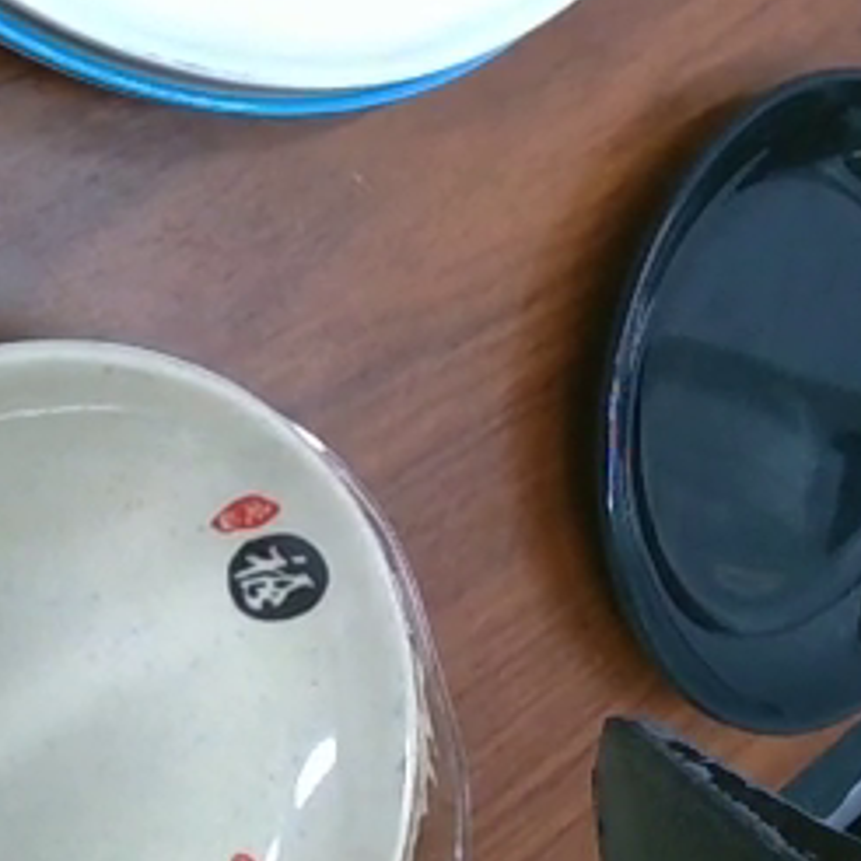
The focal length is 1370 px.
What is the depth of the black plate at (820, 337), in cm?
30.9
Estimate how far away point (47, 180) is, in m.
0.222
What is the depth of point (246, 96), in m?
0.213
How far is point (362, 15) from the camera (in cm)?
21.9
